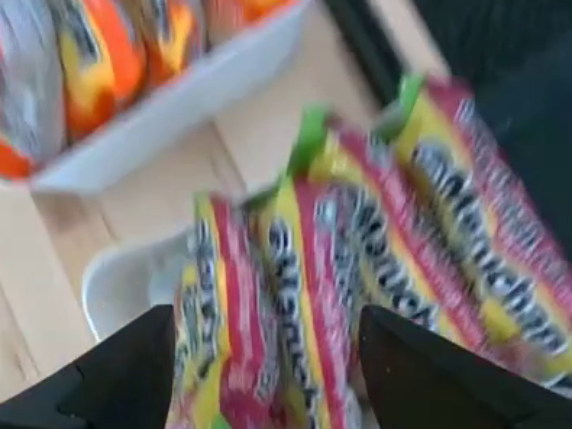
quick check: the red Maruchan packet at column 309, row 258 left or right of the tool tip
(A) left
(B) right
B
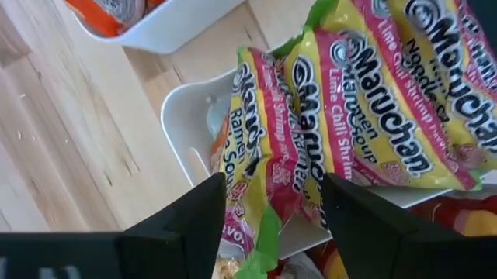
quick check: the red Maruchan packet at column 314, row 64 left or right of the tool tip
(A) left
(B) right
B
